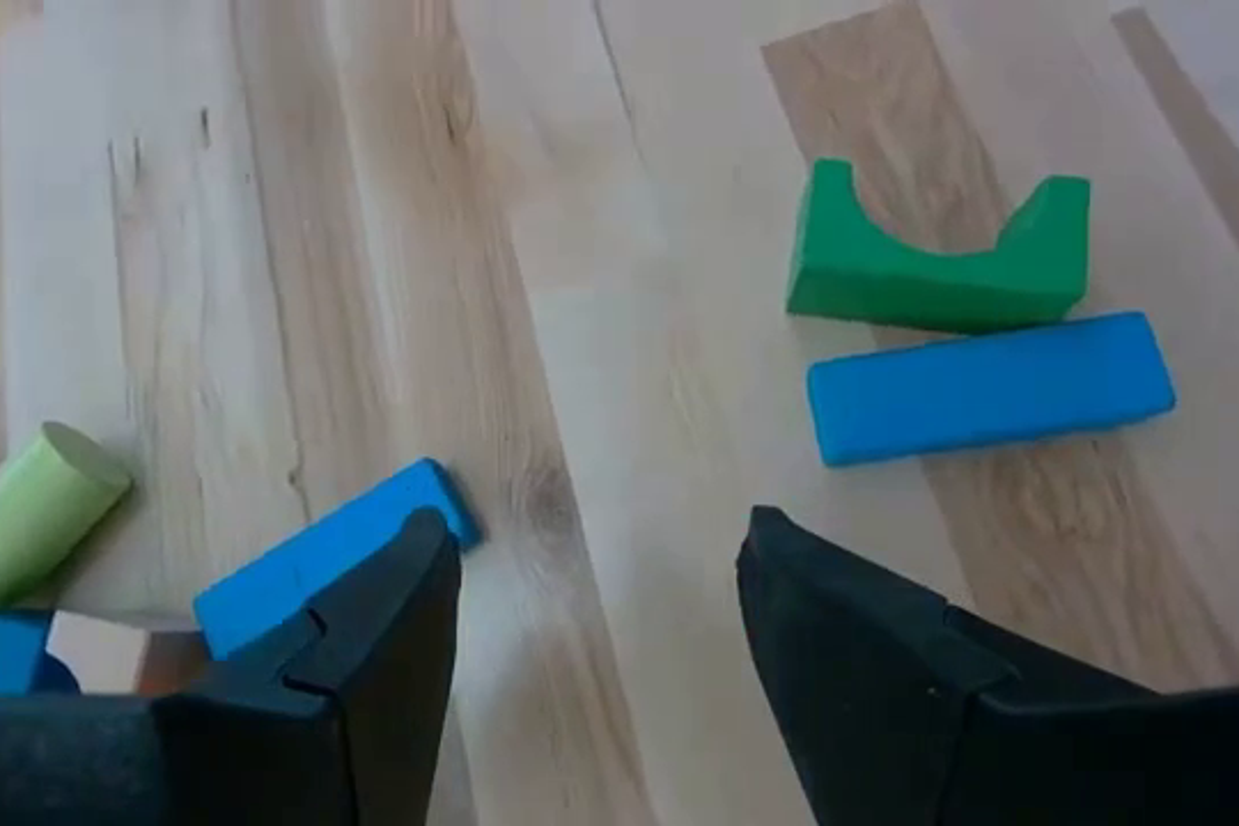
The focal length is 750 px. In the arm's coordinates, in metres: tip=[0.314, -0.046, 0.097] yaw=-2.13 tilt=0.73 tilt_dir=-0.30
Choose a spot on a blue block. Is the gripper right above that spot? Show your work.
Blue block: at (1068, 377)
Where the gripper would land: (646, 611)
Gap right in the picture ≈ 0.101 m
Gap up in the picture ≈ 0.048 m
Picture right, in the arm's axes = (cos(yaw), sin(yaw)) = (cos(-2.13), sin(-2.13)) = (-0.531, -0.848)
Picture up, in the arm's axes = (-sin(yaw), cos(yaw)) = (0.848, -0.531)
Move = gap right · picture right + gap up · picture up = 0.101 · (-0.531, -0.848) + 0.048 · (0.848, -0.531) = (-0.013, -0.111) m
Target = tip + move = (0.314, -0.046) + (-0.013, -0.111) = (0.301, -0.157) m
Length of the move = √((-0.013)² + (-0.111)²) = 0.112 m
Lined up (within 0.02 m)? 0.112 ≥ 0.02, so no
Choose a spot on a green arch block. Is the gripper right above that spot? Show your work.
Green arch block: at (866, 278)
Where the gripper would land: (646, 611)
Gap right in the picture ≈ 0.058 m
Gap up in the picture ≈ 0.070 m
Picture right, in the arm's axes = (cos(yaw), sin(yaw)) = (cos(-2.13), sin(-2.13)) = (-0.531, -0.848)
Picture up, in the arm's axes = (-sin(yaw), cos(yaw)) = (0.848, -0.531)
Move = gap right · picture right + gap up · picture up = 0.058 · (-0.531, -0.848) + 0.070 · (0.848, -0.531) = (0.029, -0.086) m
Target = tip + move = (0.314, -0.046) + (0.029, -0.086) = (0.343, -0.132) m
Length of the move = √(0.029² + (-0.086)²) = 0.091 m
Lined up (within 0.02 m)? 0.091 ≥ 0.02, so no
